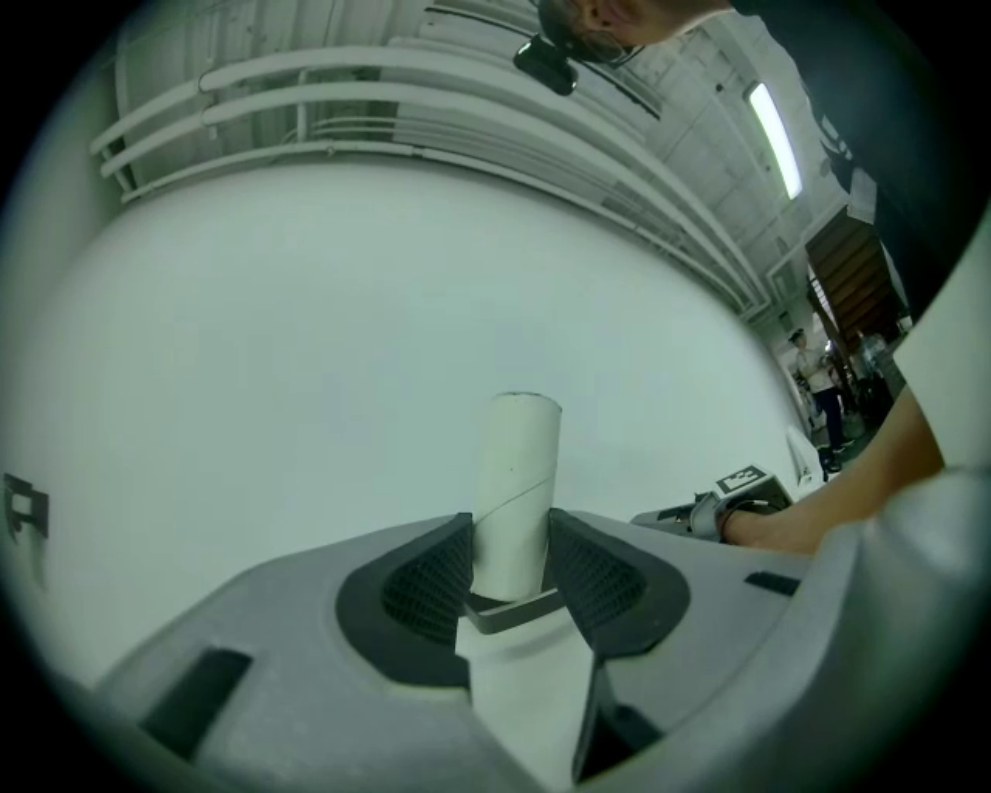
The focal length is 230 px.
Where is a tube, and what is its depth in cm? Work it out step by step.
Location: (519, 488)
Opposite edges: (477, 493), (551, 501)
Span in the image = √((551 − 477)² + (501 − 493)²) = 74 px
Actual span ≈ 3.9 cm
Depth = focal length × actual span ÷ span in the image = 230 × 3.9 ÷ 74 = 12.1 cm
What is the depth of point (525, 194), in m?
1.015
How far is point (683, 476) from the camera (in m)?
0.498
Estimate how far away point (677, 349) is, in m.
0.813
